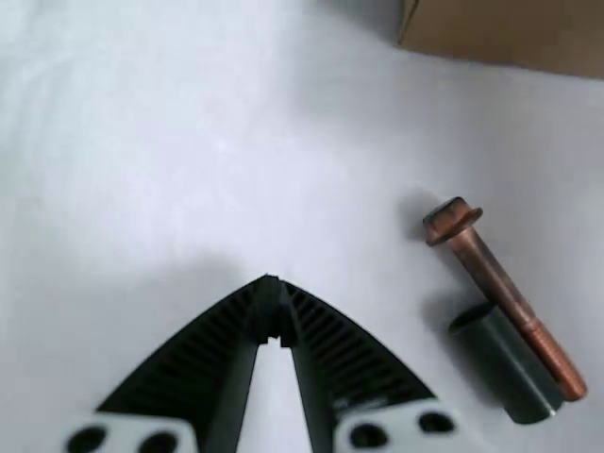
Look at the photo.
Along the camera's viewing axis, the bolt at column 500, row 284 is 14 cm out.
From where the picture was taken, the spot at column 228, row 243 is about 15 cm away.
Between the bolt at column 500, row 284 and the spot at column 33, row 28, the distance is 20 cm.
The distance between the lens and the spot at column 502, row 168 is 16 cm.
Going straight from the spot at column 60, row 232 to the spot at column 100, row 43 covers 8 cm.
The range from the camera to the spot at column 60, row 232 is 15 cm.
Of the spot at column 15, row 388 and the spot at column 33, row 28, the more distant from the viewpoint is the spot at column 33, row 28.
